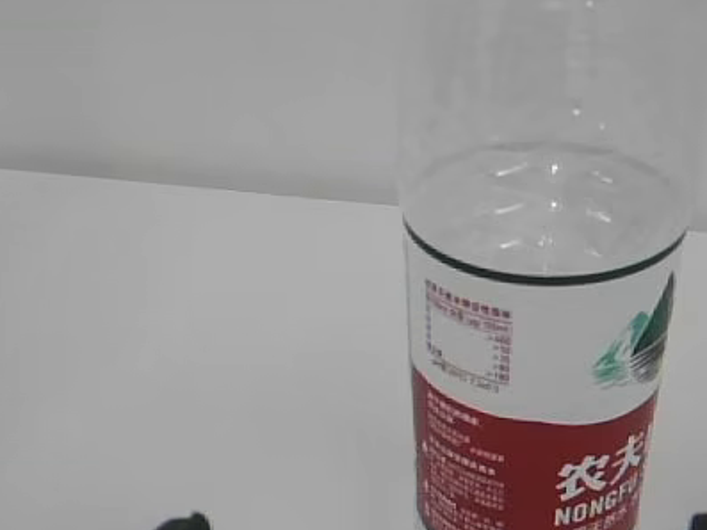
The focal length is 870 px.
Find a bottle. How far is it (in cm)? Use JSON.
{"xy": [515, 529], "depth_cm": 21.0}
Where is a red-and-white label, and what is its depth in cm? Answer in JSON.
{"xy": [535, 370], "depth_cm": 18.1}
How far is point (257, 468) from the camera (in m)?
0.307
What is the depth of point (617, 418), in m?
0.194
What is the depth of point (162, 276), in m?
0.409
